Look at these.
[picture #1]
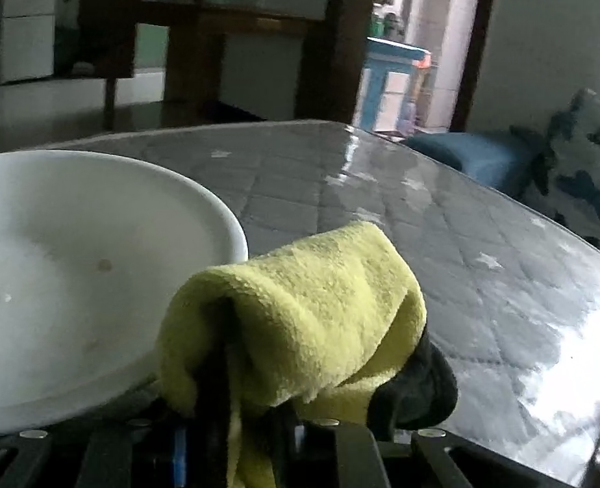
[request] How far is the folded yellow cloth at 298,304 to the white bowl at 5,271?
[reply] About 17.9 centimetres apart.
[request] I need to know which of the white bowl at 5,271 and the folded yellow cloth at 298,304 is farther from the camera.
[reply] The white bowl is the more distant one.
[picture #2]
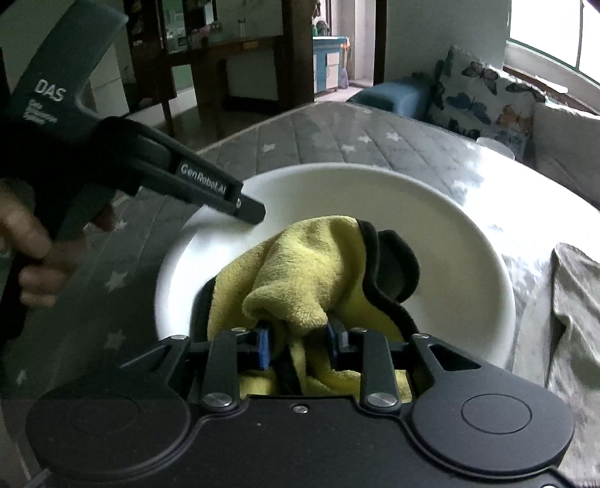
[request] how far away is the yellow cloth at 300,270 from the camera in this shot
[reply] 13.0 centimetres, roughly.
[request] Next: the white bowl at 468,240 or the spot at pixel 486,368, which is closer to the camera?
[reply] The spot at pixel 486,368, by the look of it.
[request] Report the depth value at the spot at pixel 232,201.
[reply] Roughly 15.3 centimetres from the viewpoint.
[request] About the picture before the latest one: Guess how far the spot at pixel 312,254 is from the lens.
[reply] I'd estimate 13.2 centimetres.
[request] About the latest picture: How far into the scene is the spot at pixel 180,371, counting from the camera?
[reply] 7.0 centimetres.
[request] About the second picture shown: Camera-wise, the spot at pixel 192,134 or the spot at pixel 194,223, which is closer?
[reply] The spot at pixel 194,223 is nearer the lens.
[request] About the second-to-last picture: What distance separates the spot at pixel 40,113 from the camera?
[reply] About 281.1 centimetres from the camera.
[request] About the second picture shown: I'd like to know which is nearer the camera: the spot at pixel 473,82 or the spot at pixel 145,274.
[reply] It's the spot at pixel 145,274.
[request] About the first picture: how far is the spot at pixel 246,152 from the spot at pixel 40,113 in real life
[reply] 297.0 centimetres or so.
